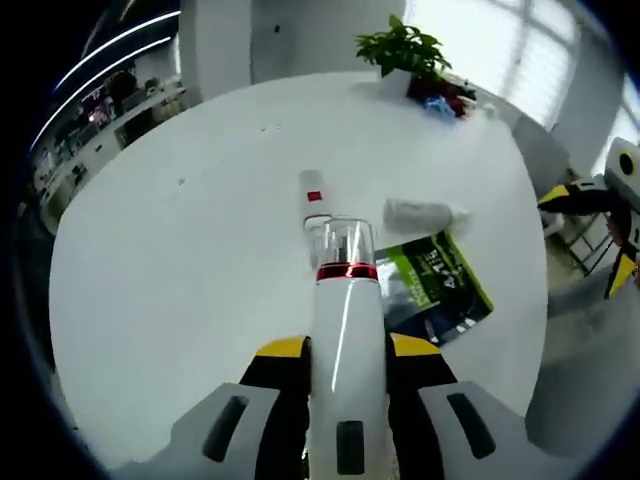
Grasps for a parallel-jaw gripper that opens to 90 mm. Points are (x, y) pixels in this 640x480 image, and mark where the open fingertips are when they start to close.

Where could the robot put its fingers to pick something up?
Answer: [[426, 200], [436, 243]]

